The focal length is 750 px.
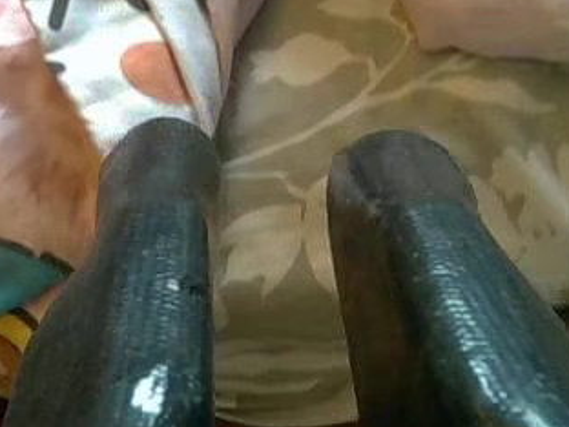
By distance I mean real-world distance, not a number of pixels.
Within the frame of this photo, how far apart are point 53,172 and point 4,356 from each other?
0.079 meters

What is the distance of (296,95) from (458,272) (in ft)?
0.764

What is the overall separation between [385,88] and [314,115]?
30 millimetres

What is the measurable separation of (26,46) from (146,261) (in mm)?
248

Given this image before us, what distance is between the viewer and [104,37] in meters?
0.255

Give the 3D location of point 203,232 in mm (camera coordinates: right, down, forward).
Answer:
(-9, 2, 78)

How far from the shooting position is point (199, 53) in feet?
0.891

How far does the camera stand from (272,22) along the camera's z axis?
30.4 cm

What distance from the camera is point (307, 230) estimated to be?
29.9 centimetres

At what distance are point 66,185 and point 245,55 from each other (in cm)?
9.2

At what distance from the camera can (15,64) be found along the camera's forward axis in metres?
0.282

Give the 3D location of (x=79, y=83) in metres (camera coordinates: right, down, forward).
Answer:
(-0.071, -0.045, 0.245)

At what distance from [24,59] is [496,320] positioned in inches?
10.32

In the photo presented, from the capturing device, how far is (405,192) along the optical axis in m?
0.080

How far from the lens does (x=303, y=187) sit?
0.968 feet

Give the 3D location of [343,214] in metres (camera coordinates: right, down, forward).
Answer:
(0.007, 0.000, 0.094)

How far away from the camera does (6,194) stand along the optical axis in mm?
275

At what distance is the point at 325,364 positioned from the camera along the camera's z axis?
0.369m
